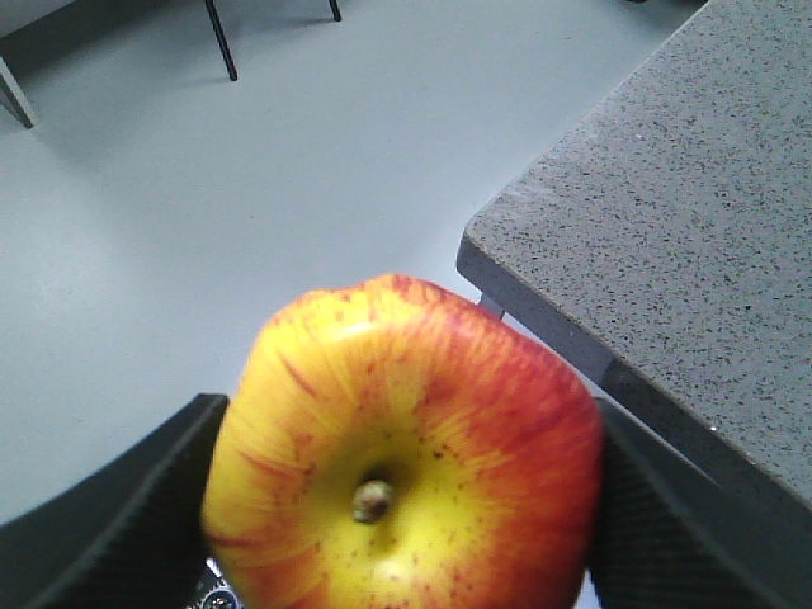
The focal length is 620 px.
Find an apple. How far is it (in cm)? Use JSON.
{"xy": [407, 459], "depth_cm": 9.5}
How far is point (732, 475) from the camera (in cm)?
31.1
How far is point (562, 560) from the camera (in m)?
0.095
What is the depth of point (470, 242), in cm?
35.2
